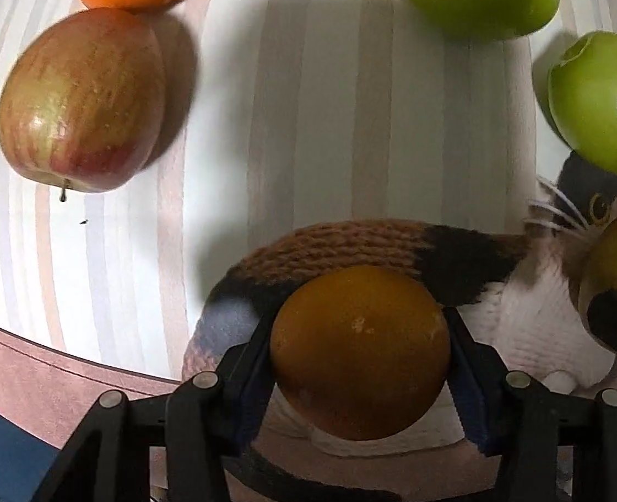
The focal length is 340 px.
<question>How far is the spot at pixel [291, 54] from me, looking through this camera?</question>
<answer>Roughly 11.2 centimetres</answer>
<question>Depth reading at the spot at pixel [140, 375]?</question>
<answer>Roughly 13.8 centimetres</answer>
<question>Report the depth value at the spot at pixel [504, 187].</question>
<answer>Roughly 11.5 centimetres</answer>
<question>20 centimetres: is the spot at pixel [224, 137] farther than that from the camera? True or false?</question>
<answer>False</answer>
<question>Looking at this photo, what's the depth of the spot at pixel [242, 282]?</question>
<answer>Roughly 12.7 centimetres</answer>
